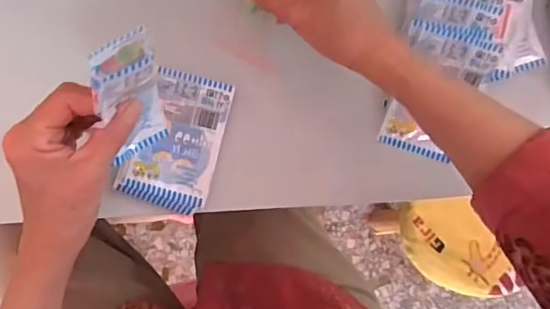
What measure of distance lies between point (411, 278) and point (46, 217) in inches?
38.56

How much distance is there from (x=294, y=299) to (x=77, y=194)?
0.277 meters

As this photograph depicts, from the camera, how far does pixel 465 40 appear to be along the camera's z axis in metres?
0.445

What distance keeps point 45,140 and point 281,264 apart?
0.312 m

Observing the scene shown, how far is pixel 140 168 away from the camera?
39.8 centimetres

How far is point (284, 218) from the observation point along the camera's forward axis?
56.0cm

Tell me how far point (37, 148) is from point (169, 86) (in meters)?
0.144

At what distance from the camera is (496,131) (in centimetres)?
36.1

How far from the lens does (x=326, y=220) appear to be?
3.691 ft

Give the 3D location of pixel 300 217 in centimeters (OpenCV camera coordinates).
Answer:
(2.3, 6.7, 56.1)

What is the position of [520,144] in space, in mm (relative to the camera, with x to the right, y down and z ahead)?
(150, -7, 357)

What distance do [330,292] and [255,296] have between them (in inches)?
2.85

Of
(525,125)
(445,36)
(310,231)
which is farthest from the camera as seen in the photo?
(310,231)

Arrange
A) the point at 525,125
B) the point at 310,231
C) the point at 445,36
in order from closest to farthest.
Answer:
1. the point at 525,125
2. the point at 445,36
3. the point at 310,231

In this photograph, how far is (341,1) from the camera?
0.370 metres

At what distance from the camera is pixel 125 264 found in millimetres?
576

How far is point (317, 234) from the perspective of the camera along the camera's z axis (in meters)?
0.563

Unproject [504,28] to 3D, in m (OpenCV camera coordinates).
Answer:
(0.186, -0.107, 0.470)

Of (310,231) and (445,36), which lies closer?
(445,36)

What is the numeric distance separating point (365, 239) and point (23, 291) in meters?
0.907

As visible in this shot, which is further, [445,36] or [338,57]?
[445,36]

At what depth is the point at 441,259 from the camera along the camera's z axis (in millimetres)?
979
